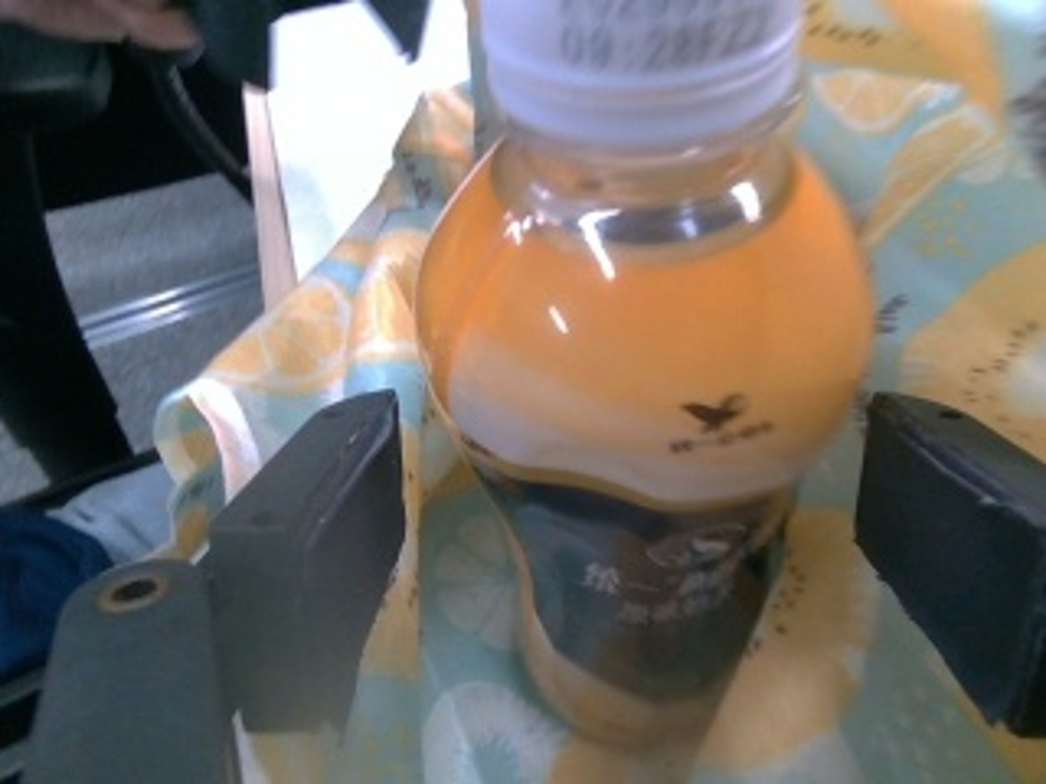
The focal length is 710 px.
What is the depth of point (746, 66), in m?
0.060
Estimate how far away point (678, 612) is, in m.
0.125
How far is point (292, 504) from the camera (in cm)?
7.1
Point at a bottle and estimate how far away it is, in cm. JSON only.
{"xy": [642, 302], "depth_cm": 7.0}
